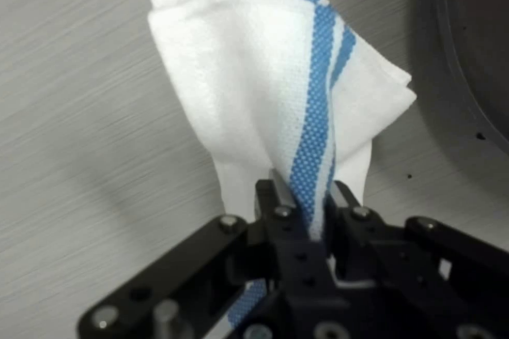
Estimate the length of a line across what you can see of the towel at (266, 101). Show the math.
Physical size ≈ 8.8 cm
Edge pixels: (195, 132), (379, 54)
Size in pixels = √((379 - 195)² + (132 - 54)²) = 200 px
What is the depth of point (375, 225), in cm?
12.4
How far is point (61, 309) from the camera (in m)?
0.346
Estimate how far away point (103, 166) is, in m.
0.297
